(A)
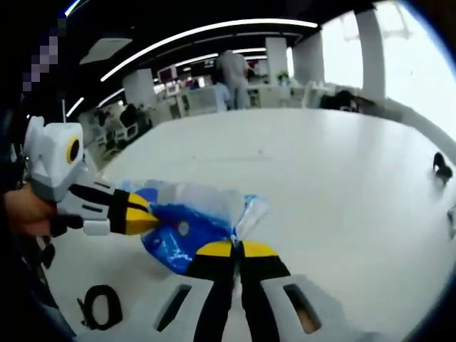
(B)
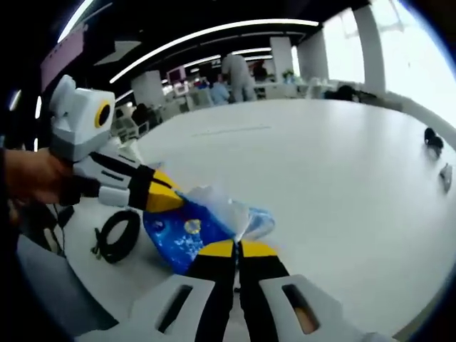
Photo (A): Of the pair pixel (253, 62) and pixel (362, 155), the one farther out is pixel (253, 62).
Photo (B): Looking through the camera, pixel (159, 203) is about 0.13m away.
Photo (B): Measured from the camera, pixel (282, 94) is 2.70m away.
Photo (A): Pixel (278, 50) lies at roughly 3.81m from the camera.
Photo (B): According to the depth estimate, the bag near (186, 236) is 0.14m from the camera.
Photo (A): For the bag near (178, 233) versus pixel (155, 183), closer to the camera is the bag near (178, 233).
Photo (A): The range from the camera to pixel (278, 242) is 0.20m.
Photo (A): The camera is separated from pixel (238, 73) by 2.13m.
